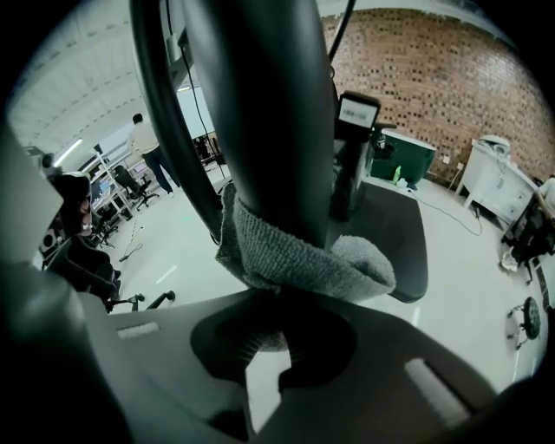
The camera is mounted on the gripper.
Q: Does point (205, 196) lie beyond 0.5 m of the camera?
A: No
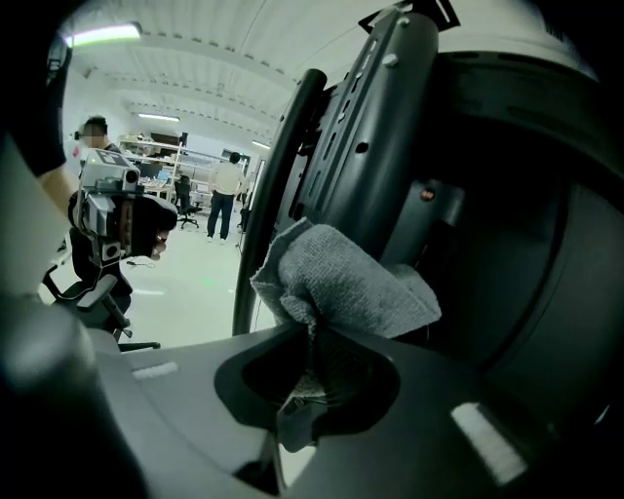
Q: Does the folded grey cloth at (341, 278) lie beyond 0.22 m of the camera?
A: No
